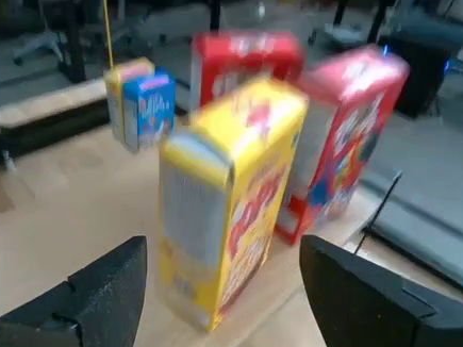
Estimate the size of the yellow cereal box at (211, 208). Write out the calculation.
Physical size ≈ 13.9 cm
Endpoints: (182, 314), (246, 84)
Size in the image = √((246 − 182)² + (314 − 84)²) = 239 px
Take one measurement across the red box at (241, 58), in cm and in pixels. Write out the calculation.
Physical size ≈ 8.0 cm
Endpoints: (192, 73), (298, 43)
Size in the image = √((298 − 192)² + (73 − 43)²) = 110 px
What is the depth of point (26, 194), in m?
0.505
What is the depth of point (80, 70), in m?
2.710
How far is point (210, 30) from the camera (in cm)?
359.1
